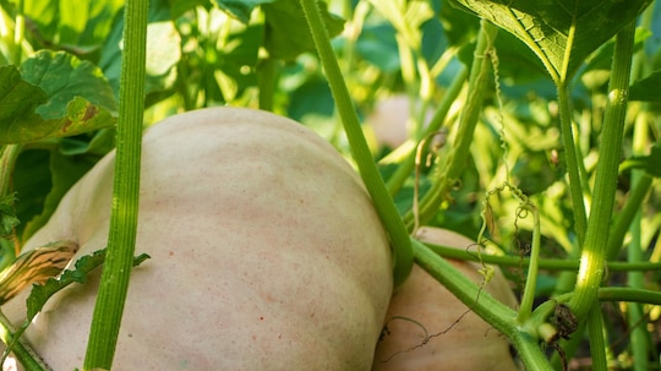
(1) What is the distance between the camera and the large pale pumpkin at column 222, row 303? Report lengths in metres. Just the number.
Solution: 1.134
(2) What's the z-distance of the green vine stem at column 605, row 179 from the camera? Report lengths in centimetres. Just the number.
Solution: 112.6
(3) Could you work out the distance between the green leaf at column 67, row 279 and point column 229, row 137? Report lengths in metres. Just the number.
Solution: 0.220
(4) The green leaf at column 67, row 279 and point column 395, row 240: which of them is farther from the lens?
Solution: point column 395, row 240
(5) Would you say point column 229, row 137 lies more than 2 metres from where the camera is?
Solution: No
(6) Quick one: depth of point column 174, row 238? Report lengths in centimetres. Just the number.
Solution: 116.2
